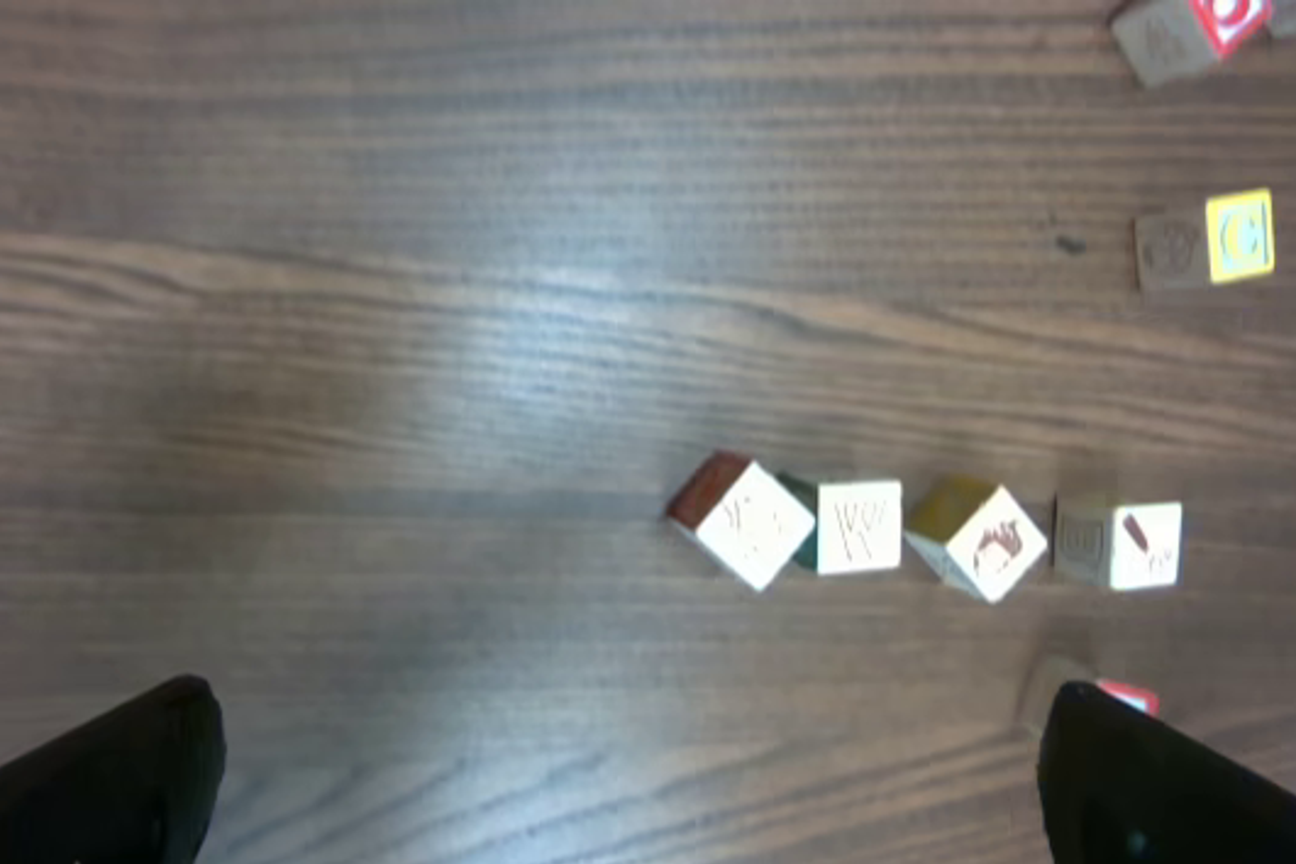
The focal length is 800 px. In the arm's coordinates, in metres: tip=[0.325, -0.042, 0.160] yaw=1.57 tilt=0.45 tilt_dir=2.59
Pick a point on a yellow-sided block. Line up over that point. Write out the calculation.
Yellow-sided block: at (1238, 220)
Spot straight below the gripper: (490, 503)
Error right in the picture ≈ 0.265 m
Error up in the picture ≈ 0.100 m
Picture right, in the arm's axes = (cos(yaw), sin(yaw)) = (cos(1.57), sin(1.57)) = (0.001, 1.000)
Picture up, in the arm's axes = (-sin(yaw), cos(yaw)) = (-1.000, 0.001)
Move = error right * picture right + error up * picture up = 0.265 * (0.001, 1.000) + 0.100 * (-1.000, 0.001) = (-0.100, 0.265) m
Goal = tip + move = (0.325, -0.042) + (-0.100, 0.265) = (0.225, 0.223) m
Length of the move = sqrt((-0.100)^2 + 0.265^2) = 0.283 m
Lined up before the move (within 0.02 m)? 0.283 >= 0.02, so no
